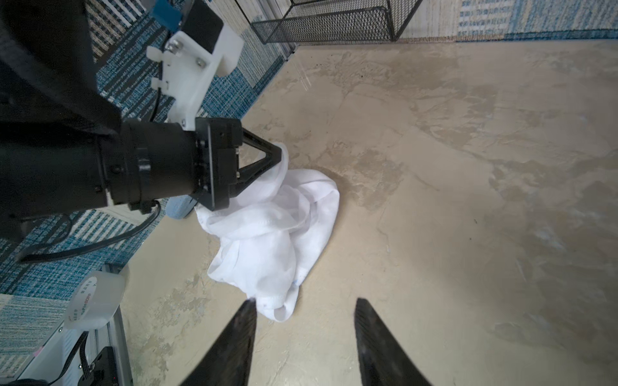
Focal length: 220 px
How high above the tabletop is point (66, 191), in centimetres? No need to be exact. approximately 24 centimeters
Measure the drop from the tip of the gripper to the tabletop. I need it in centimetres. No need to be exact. approximately 17 centimeters
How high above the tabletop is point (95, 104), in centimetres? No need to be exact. approximately 25 centimeters
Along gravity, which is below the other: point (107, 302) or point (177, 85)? point (107, 302)
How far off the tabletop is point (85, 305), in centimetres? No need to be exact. approximately 4 centimeters
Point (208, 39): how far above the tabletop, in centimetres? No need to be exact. approximately 23 centimeters
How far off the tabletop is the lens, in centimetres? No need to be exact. approximately 27 centimeters
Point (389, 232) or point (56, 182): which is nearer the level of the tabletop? point (389, 232)
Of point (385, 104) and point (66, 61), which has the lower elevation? point (385, 104)
